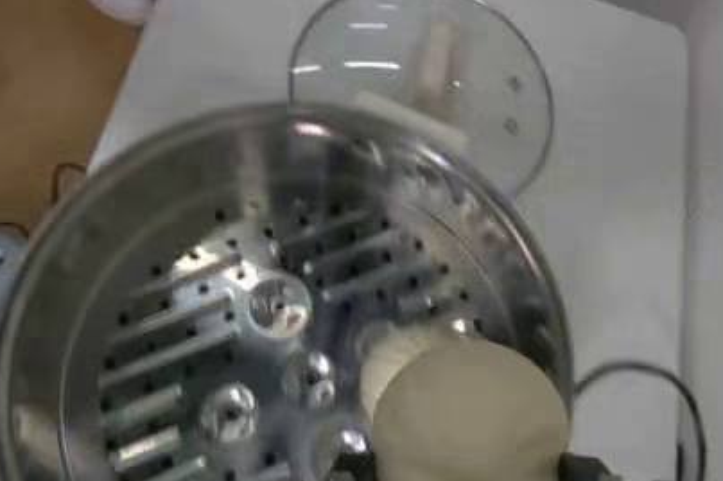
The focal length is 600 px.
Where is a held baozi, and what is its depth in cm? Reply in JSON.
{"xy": [461, 422], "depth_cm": 22.7}
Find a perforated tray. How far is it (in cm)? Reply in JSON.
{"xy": [200, 406], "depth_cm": 35.9}
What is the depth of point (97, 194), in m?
0.316
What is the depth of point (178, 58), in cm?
59.0
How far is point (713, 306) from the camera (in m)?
0.599
